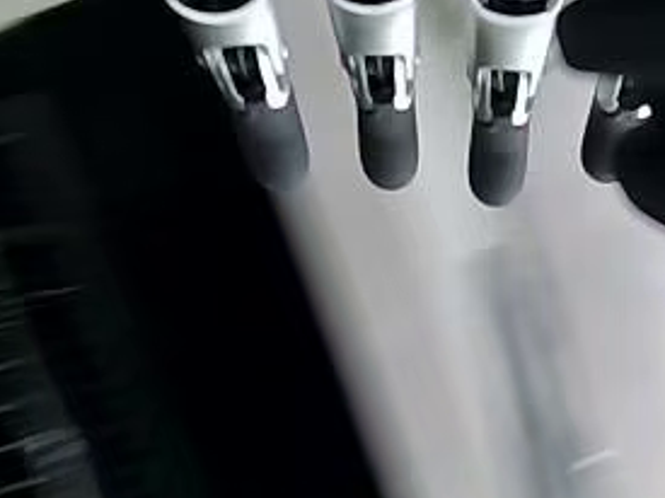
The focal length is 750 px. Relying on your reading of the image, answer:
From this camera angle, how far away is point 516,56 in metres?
0.142

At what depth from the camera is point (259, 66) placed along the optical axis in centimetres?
15.3

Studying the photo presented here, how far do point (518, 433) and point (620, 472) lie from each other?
50.7cm

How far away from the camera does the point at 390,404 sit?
27.1 cm

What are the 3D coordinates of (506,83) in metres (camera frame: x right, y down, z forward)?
(0.034, -0.033, 0.150)

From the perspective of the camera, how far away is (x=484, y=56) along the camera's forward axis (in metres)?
0.146

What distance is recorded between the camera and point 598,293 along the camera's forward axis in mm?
772

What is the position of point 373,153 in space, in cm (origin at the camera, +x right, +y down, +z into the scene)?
(1.0, -2.2, 18.2)

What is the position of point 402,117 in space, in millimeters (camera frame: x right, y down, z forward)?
(16, -30, 176)

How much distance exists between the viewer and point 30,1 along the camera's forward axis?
34.8 cm

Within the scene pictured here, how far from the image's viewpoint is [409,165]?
18.8 centimetres

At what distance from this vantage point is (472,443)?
27.0cm

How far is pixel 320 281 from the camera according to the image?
0.902 feet
